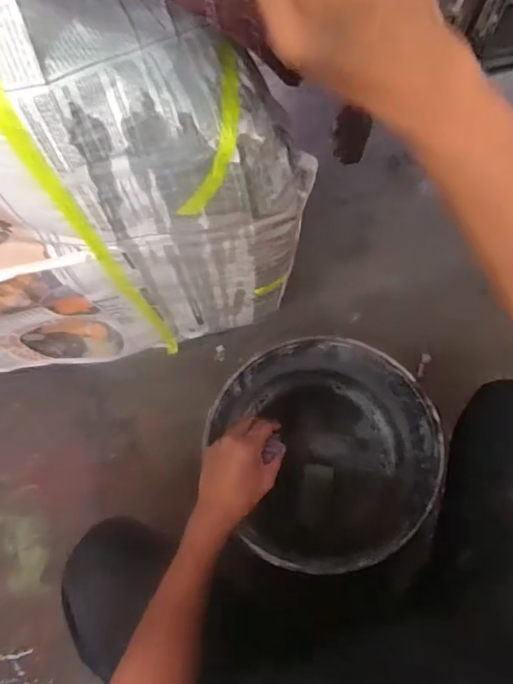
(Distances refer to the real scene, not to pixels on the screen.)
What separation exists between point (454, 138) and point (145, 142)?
0.816ft

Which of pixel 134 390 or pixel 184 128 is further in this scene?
pixel 134 390

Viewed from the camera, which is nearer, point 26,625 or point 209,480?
point 209,480

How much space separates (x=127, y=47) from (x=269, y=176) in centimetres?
17.0

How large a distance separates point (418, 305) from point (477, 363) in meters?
0.153

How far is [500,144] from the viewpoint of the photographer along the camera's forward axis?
256 mm

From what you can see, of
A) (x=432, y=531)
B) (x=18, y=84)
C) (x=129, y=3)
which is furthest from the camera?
(x=432, y=531)

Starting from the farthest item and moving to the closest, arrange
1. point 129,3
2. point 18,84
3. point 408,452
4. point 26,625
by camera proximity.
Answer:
point 26,625, point 408,452, point 129,3, point 18,84

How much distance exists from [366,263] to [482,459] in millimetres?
451

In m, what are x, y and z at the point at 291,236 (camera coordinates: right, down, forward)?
(0.042, -0.126, 0.566)

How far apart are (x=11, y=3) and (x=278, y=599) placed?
730 millimetres

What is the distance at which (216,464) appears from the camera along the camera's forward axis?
55.7cm

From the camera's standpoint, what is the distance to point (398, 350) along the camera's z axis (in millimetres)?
928

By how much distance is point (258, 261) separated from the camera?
59.1cm

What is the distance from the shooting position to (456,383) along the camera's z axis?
842 mm

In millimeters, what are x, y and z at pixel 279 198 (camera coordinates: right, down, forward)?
(25, -152, 500)

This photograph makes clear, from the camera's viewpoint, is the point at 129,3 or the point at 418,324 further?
the point at 418,324

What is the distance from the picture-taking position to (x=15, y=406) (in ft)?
2.980

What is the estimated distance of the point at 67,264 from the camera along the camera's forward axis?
53.8 cm

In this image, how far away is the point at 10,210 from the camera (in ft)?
1.425

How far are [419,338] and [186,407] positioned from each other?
47.9 cm

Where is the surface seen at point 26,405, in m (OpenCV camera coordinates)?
(-0.441, 0.121, 0.904)

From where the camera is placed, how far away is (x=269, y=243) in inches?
21.97
